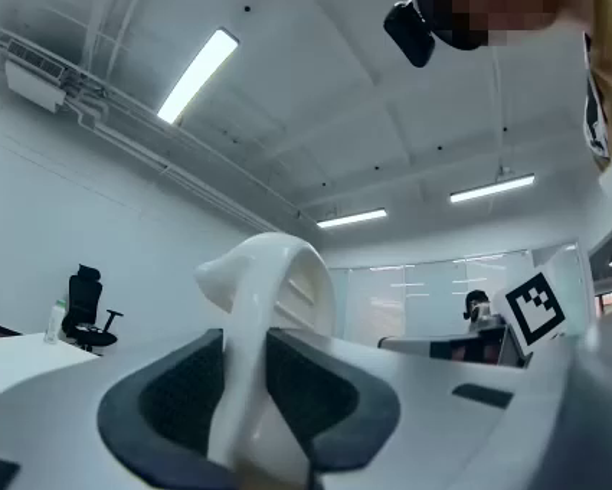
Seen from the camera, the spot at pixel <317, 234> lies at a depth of 547cm.
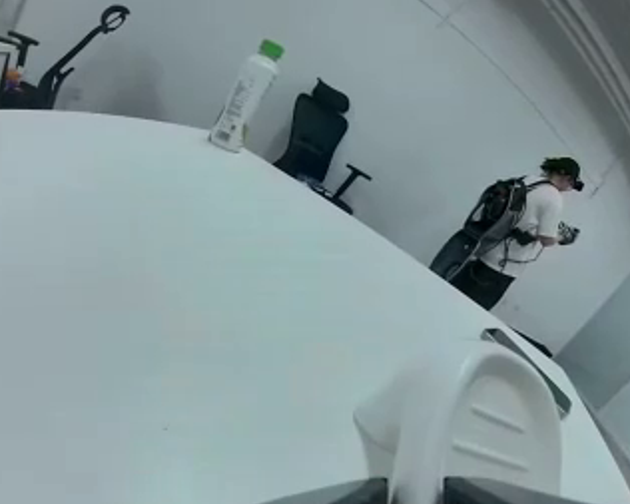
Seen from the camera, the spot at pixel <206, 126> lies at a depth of 237cm.
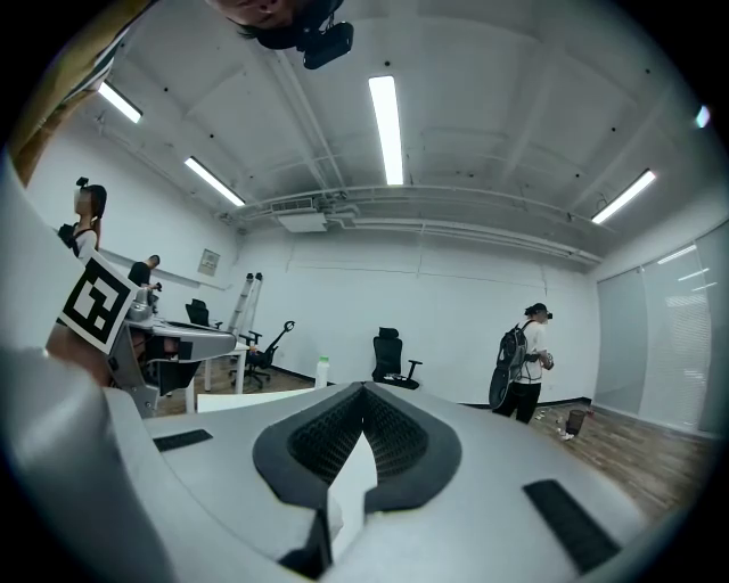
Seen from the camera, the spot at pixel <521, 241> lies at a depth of 215cm.
